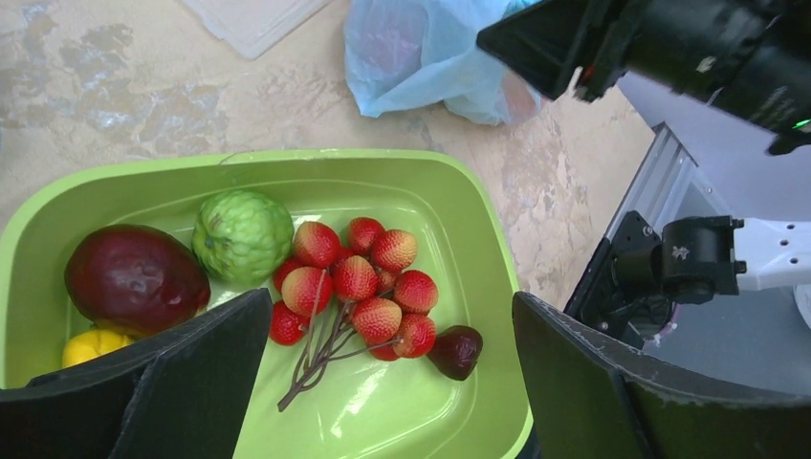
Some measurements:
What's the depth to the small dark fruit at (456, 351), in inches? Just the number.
14.7
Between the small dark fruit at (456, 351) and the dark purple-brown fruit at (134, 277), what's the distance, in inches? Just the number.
10.1
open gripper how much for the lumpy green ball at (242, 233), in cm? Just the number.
7.1
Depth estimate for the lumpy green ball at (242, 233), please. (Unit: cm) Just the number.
29.0
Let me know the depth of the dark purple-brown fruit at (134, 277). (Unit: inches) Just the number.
10.1
